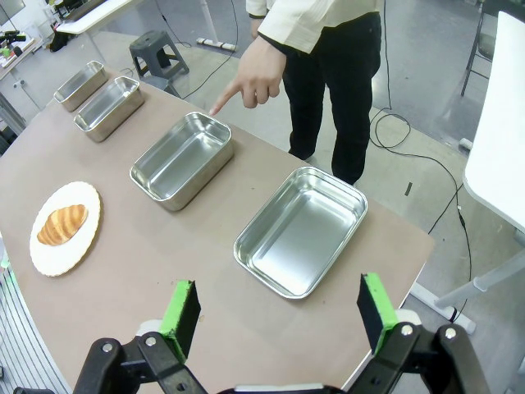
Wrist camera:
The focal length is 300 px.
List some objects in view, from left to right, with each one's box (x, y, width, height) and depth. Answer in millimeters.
- white plate: [30, 181, 71, 96]; 492 mm
- croissant: [37, 204, 51, 41]; 500 mm
- rectangular metal tray: [54, 61, 54, 51]; 726 mm
- white table: [57, 0, 86, 63]; 1373 mm
- rectangular metal tray: [74, 76, 70, 66]; 727 mm
- rectangular metal tray: [130, 112, 103, 99]; 564 mm
- gray plastic stool: [130, 30, 59, 50]; 1828 mm
- gray plastic stool: [140, 76, 40, 22]; 1478 mm
- rectangular metal tray: [234, 167, 134, 132]; 454 mm
- white table: [411, 12, 114, 306]; 443 mm

